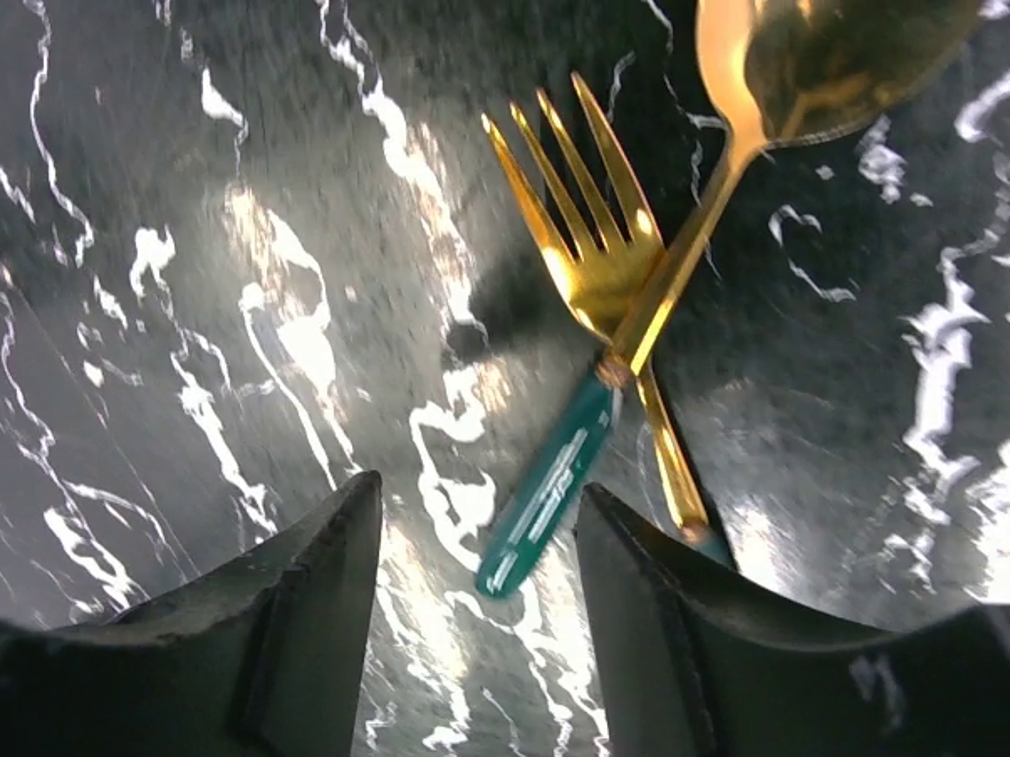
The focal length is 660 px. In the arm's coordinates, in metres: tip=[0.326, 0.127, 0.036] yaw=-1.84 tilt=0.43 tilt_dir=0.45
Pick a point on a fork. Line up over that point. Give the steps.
Fork: pixel (598, 277)
Spot straight below the gripper: (504, 429)
Gap right in the image ≈ 0.022 m
Gap up in the image ≈ 0.045 m
Image right, in the arm's axes = (cos(yaw), sin(yaw)) = (cos(-1.84), sin(-1.84)) = (-0.266, -0.964)
Image up, in the arm's axes = (-sin(yaw), cos(yaw)) = (0.964, -0.266)
Move = gap right × image right + gap up × image up = 0.022 × (-0.266, -0.964) + 0.045 × (0.964, -0.266) = (0.038, -0.033) m
Target = tip + move = (0.326, 0.127) + (0.038, -0.033) = (0.364, 0.094) m
Length of the move = √(0.038² + (-0.033)²) = 0.050 m
Lined up already (within 0.02 m)? 0.050 ≥ 0.02, so no
